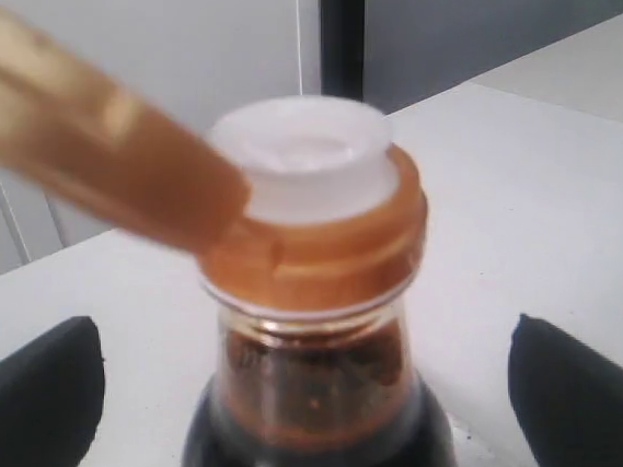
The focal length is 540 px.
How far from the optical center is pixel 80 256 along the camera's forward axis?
1.533 feet

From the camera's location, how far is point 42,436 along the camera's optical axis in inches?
3.76

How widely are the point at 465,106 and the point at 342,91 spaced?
507 millimetres

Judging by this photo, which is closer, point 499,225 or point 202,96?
point 499,225

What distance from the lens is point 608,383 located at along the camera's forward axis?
0.09 meters

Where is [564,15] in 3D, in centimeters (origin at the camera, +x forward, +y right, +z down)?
(141.0, 65.9, -56.9)

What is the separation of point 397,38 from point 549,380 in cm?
114.7

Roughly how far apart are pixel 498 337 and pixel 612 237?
157mm

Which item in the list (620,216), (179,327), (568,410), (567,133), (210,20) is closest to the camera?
(568,410)

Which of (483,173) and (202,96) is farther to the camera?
(202,96)

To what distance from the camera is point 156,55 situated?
0.89 metres

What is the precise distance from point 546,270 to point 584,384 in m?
0.35

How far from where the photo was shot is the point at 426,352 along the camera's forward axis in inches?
14.20

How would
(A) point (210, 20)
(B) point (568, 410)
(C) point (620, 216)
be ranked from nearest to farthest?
(B) point (568, 410) < (C) point (620, 216) < (A) point (210, 20)

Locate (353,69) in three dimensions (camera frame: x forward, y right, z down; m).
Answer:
(1.138, 0.089, -0.350)

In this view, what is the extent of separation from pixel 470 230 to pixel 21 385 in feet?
1.38

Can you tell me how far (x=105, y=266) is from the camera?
0.46 m

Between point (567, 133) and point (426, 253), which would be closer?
point (426, 253)

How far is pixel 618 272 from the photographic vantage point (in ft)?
1.35

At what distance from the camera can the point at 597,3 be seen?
146.8 centimetres

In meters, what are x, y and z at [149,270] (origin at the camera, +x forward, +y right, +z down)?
(0.451, -0.136, 0.031)

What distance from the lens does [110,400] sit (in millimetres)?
344

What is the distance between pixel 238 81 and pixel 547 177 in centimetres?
65.6
